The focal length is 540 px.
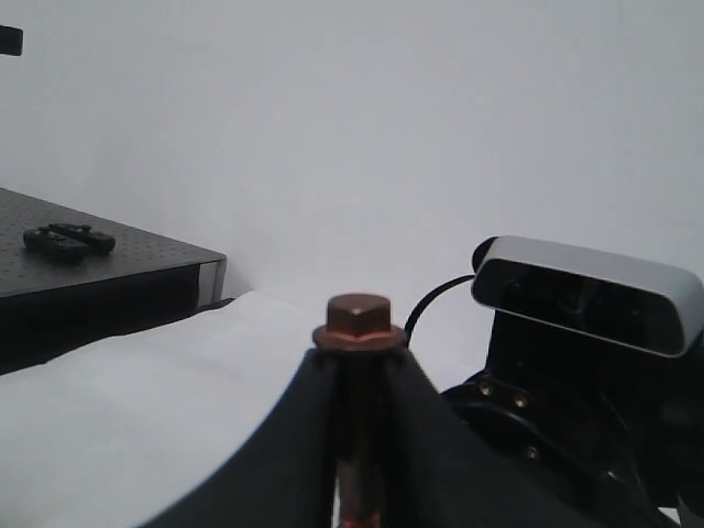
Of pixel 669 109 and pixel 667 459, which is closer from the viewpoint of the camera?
pixel 667 459

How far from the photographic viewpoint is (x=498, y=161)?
2.365 feet

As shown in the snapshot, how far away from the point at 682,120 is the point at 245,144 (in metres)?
0.593

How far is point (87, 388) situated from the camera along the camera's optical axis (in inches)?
19.84

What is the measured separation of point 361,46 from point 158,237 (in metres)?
0.456

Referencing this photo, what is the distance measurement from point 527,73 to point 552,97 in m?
0.045

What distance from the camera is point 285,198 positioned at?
83.9 centimetres

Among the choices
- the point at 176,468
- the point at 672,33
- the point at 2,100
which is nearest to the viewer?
the point at 176,468

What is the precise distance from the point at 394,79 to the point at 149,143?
1.430ft

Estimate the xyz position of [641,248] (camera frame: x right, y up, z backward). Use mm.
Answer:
(353, -9, -670)

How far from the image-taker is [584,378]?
21.6 cm

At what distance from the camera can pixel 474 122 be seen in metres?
0.728

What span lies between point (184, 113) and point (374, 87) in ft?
1.072

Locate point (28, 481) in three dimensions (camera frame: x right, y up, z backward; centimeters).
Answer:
(-21.9, -16.3, -37.0)

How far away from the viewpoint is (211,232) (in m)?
0.894

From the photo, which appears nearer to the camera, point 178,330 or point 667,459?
point 667,459

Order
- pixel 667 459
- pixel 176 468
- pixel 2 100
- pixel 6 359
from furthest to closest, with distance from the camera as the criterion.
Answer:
pixel 2 100 → pixel 6 359 → pixel 176 468 → pixel 667 459

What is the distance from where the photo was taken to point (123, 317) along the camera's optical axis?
0.695m

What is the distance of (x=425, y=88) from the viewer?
2.448 ft

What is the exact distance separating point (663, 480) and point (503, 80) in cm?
58.5

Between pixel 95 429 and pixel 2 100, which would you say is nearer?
pixel 95 429

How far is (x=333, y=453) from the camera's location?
10.2 centimetres

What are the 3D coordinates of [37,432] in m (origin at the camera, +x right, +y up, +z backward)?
(-0.244, -0.149, -0.425)
